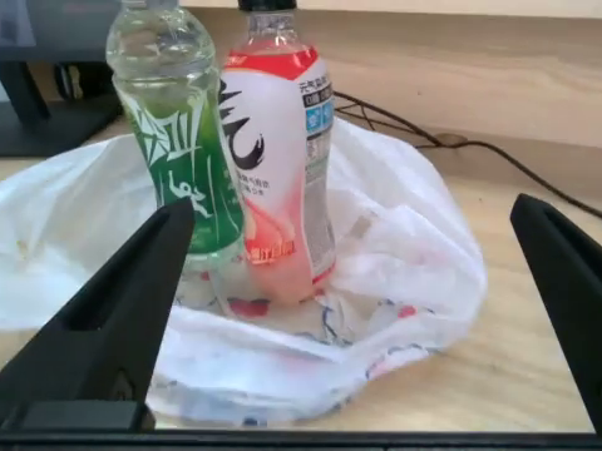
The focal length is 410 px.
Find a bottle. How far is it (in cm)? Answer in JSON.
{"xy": [275, 95], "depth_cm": 19.7}
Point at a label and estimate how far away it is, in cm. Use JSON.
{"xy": [174, 129], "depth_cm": 25.8}
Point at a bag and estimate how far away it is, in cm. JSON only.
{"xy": [265, 363], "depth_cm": 22.4}
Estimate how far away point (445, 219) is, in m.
0.278
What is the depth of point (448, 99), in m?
0.523
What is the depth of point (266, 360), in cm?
22.4
